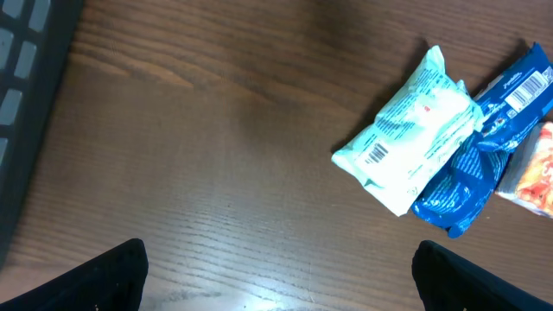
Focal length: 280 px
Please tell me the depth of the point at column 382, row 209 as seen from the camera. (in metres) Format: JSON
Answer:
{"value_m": 0.267}
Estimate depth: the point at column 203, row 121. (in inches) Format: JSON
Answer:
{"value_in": 10.2}
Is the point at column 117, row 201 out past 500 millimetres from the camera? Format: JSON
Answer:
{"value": false}
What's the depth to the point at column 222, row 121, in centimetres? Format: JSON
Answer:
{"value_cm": 26.0}
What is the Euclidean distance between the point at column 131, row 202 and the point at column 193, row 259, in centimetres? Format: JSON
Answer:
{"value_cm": 7.8}
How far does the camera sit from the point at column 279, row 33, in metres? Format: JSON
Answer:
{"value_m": 0.263}
